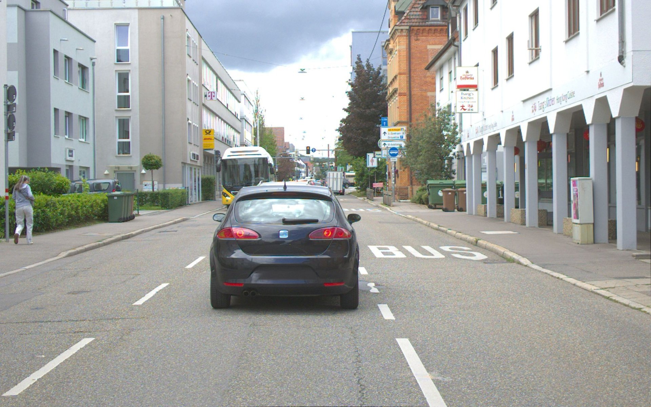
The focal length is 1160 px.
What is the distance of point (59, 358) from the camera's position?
1005 centimetres

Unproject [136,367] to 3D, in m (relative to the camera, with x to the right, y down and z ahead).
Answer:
(-1.53, 1.37, 9.54)

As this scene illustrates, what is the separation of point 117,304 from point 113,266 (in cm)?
670

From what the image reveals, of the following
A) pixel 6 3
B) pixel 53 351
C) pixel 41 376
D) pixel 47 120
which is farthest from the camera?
pixel 47 120

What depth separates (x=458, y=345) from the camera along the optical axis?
35.3 ft

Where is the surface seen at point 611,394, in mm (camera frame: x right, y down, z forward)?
(2082, 1401, 8400)

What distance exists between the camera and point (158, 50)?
69.6m

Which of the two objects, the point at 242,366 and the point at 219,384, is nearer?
the point at 219,384

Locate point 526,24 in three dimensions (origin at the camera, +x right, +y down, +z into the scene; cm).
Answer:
(611, -522, 3487)

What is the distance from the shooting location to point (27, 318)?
13.2 metres

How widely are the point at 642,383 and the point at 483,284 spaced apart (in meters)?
8.18

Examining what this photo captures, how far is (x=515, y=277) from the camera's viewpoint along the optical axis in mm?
18206

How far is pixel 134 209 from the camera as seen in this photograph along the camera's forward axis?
41945 mm

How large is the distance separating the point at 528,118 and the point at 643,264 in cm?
1510

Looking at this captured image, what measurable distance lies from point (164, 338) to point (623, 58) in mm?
14311

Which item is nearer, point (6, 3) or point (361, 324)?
point (361, 324)

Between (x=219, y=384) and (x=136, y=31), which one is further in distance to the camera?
(x=136, y=31)

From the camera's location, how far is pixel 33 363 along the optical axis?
9.83 m

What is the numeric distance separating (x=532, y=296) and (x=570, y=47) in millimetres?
14071

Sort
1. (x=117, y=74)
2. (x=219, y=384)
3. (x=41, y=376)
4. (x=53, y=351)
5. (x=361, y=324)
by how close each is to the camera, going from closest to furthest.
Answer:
(x=219, y=384) → (x=41, y=376) → (x=53, y=351) → (x=361, y=324) → (x=117, y=74)

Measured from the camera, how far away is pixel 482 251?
80.6ft

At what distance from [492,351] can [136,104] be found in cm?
6385

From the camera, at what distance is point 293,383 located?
8.69 m
